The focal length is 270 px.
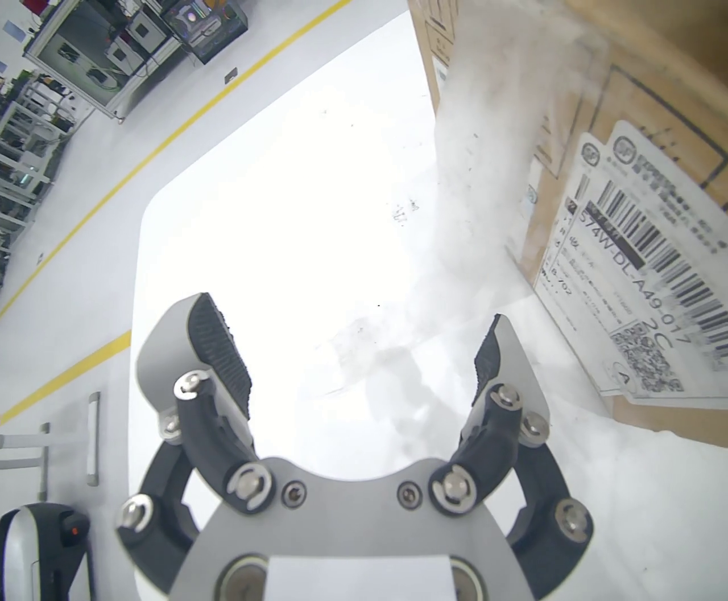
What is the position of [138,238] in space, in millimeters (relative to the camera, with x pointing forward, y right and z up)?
(1651, -1358, 407)

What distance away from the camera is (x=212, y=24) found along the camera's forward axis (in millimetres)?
1828

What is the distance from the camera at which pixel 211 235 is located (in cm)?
35.4

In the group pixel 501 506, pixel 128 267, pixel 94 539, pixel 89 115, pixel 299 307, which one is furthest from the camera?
pixel 89 115

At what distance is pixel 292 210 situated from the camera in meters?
0.303

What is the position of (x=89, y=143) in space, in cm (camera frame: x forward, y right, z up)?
(276.9, -294.5, 177.7)

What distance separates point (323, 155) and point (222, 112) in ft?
6.132

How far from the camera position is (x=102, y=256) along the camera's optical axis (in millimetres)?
1804

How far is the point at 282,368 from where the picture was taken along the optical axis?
0.254 metres

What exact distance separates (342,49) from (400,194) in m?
1.632

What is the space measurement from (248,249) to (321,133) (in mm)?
163

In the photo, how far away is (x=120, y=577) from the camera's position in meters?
1.015

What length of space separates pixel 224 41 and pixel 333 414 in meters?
2.861

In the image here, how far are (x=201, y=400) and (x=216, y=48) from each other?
2.910m

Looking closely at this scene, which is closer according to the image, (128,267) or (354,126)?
(354,126)

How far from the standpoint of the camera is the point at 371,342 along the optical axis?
22.5 centimetres

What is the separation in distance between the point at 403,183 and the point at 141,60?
332.8cm

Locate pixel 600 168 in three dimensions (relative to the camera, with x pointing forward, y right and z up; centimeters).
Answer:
(7.4, 7.1, 3.9)

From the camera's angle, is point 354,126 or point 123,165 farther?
point 123,165

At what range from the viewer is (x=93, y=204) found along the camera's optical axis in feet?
7.112

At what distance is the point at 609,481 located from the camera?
14.3 cm

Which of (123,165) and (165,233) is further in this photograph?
(123,165)

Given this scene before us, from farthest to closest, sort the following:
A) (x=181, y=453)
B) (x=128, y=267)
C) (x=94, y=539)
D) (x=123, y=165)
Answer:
(x=123, y=165)
(x=128, y=267)
(x=94, y=539)
(x=181, y=453)
